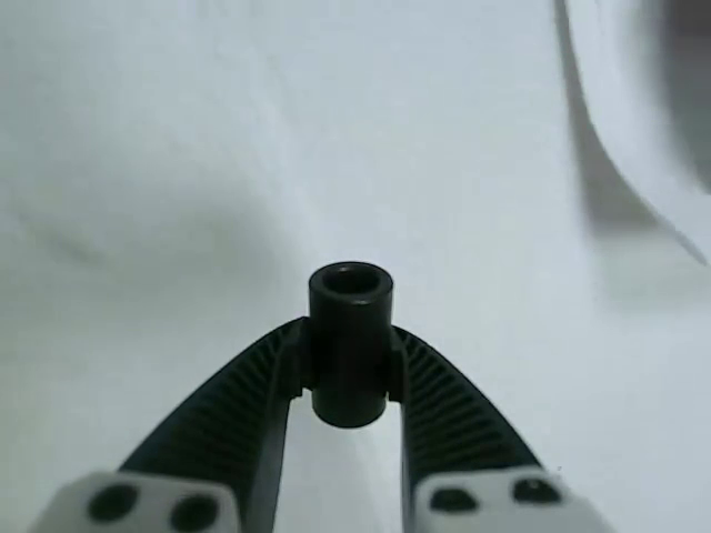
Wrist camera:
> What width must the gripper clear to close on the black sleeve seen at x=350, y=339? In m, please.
about 0.021 m
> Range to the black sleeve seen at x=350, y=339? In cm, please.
about 11.9 cm
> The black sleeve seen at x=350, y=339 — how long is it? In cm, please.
about 4.4 cm
